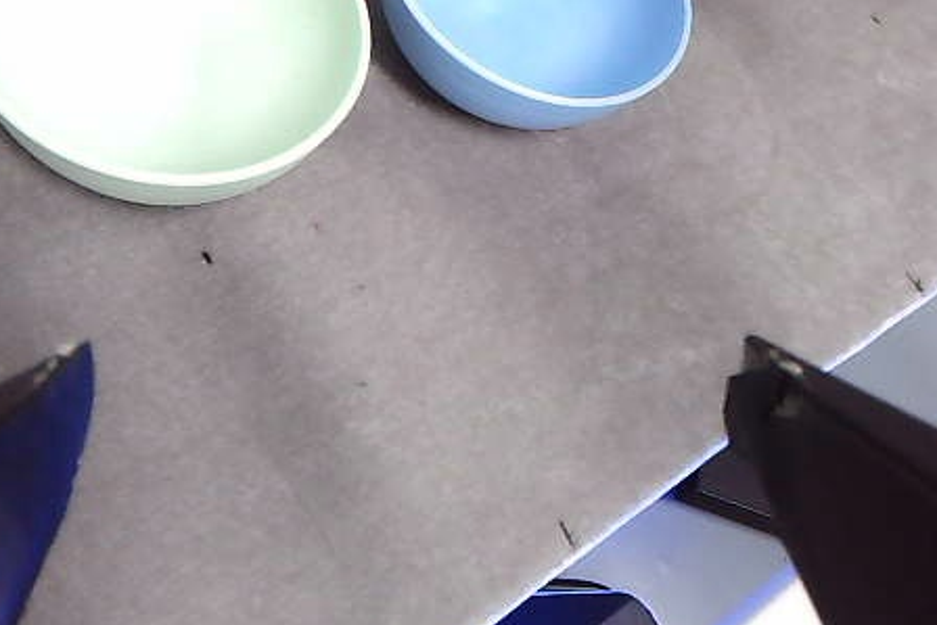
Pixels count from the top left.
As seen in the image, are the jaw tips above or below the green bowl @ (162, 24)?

Below

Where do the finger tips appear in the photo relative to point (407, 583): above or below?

Above

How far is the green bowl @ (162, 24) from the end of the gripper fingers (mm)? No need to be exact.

Roughly 283 mm

